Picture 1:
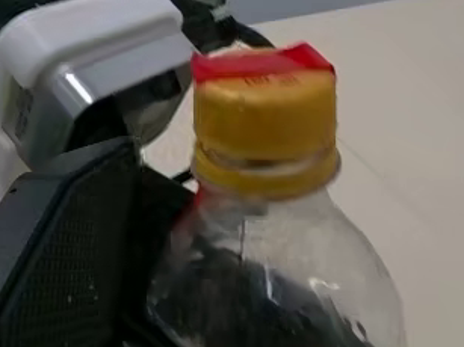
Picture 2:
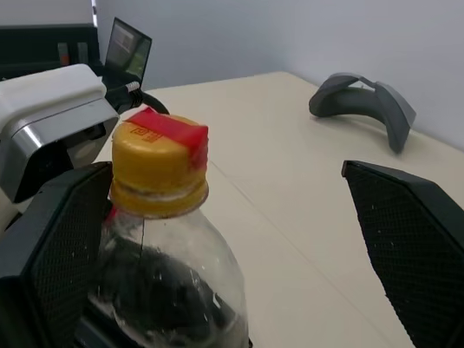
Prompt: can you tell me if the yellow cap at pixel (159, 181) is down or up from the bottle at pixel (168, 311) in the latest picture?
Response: up

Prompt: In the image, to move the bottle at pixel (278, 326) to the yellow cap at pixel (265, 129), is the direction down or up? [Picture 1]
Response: up

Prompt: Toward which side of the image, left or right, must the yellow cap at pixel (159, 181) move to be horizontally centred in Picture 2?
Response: right

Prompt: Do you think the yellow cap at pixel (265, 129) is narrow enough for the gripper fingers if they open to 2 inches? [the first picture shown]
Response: yes

